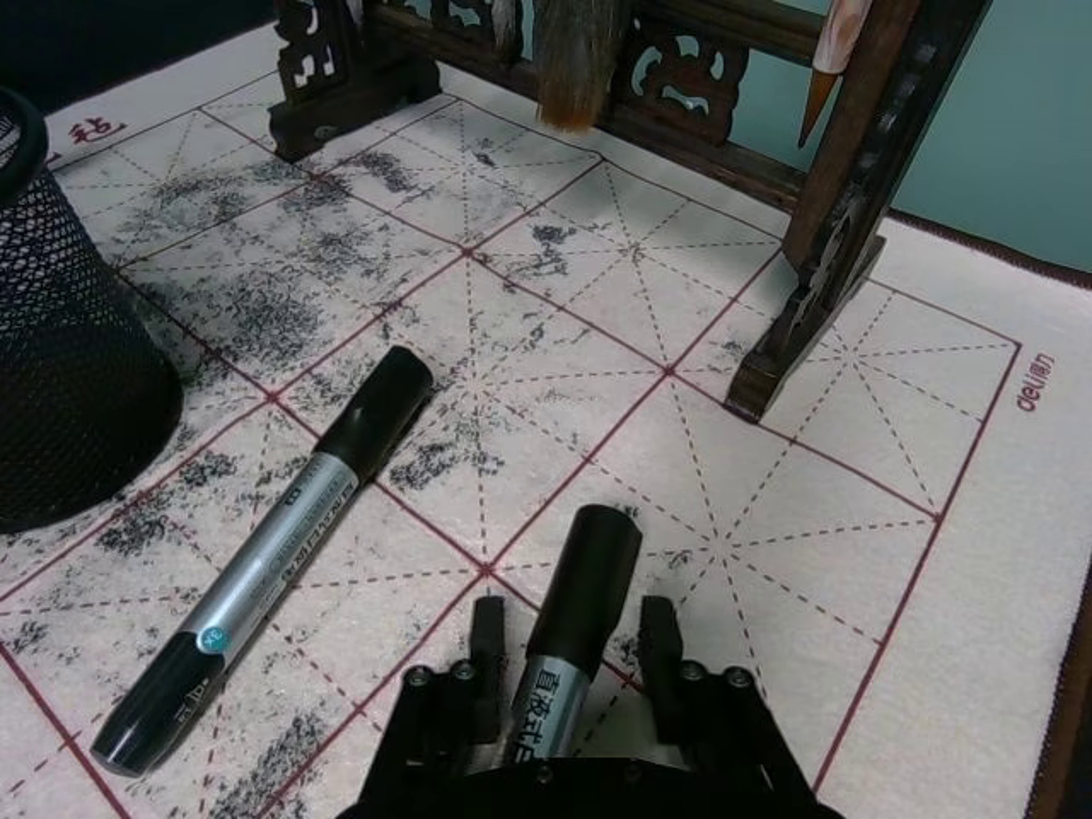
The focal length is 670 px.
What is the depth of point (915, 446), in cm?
22.5
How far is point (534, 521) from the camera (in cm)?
20.5
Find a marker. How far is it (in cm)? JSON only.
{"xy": [149, 720], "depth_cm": 15.5}
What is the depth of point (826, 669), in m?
0.178
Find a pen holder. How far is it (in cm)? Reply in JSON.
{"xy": [89, 388], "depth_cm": 18.7}
